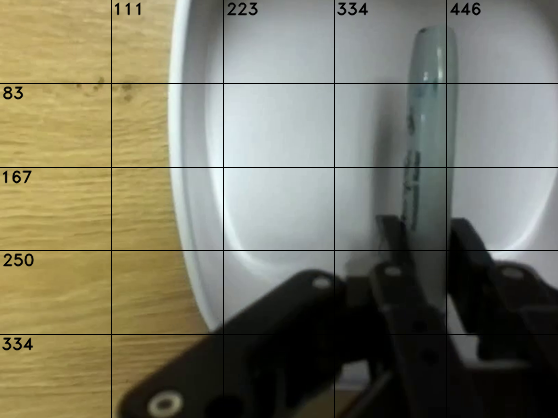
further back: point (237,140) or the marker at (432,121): point (237,140)
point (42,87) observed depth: 8.2 inches
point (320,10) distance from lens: 8.2 inches
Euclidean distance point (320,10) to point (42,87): 4.5 inches
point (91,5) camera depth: 8.0 inches
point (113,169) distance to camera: 8.6 inches
